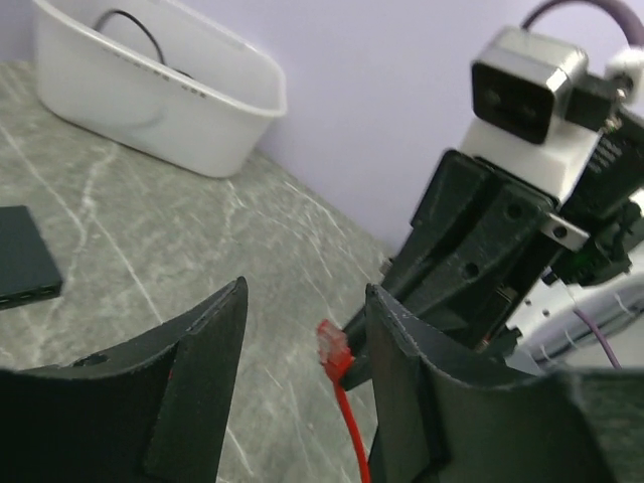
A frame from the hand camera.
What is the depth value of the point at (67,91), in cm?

Close to 49.8 centimetres.

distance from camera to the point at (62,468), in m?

Maybe 0.050 metres.

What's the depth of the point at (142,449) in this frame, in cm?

I'd say 6.6 centimetres.

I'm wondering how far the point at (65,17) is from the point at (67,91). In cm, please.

Around 9.4 centimetres, point to point.

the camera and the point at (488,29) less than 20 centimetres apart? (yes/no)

no

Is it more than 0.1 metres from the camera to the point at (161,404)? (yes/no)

no

